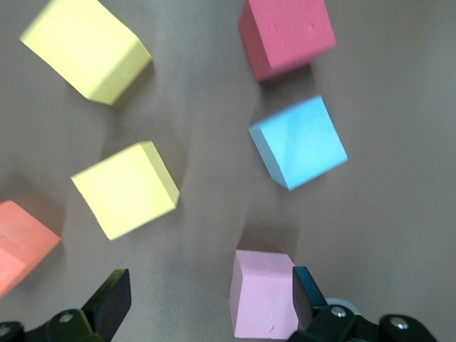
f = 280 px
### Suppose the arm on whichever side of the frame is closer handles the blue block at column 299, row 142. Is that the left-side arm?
no

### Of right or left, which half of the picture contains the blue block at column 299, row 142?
right

